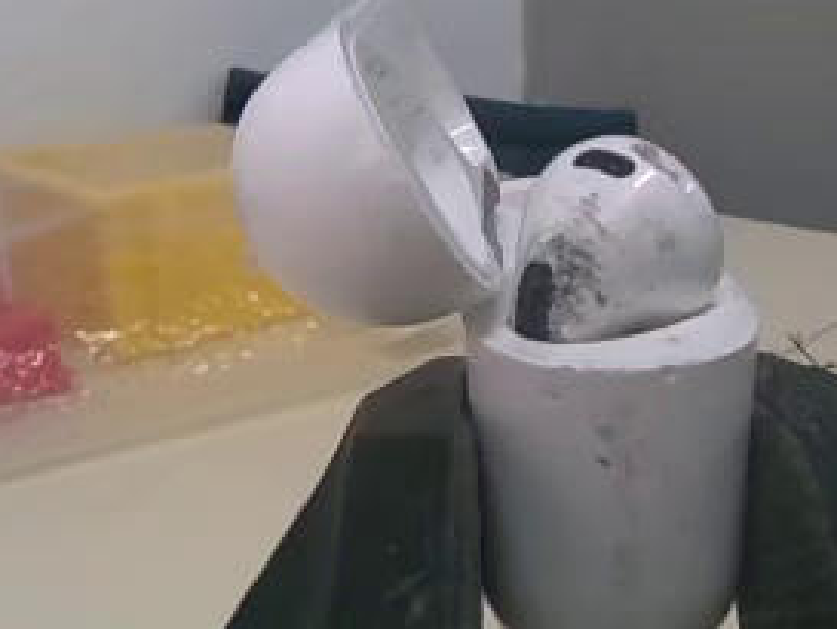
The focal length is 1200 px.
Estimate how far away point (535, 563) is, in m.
0.081
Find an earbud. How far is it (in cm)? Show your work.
Position in the image: (620, 228)
Endpoints: (519, 239), (722, 239)
Size in the image = 722 - 519 = 203 px
True size ≈ 1.4 cm
Depth = focal length × true size / size in the image = 1200 × 1.4 / 203 = 8.3 cm
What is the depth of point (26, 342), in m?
0.465
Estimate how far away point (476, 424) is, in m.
0.082
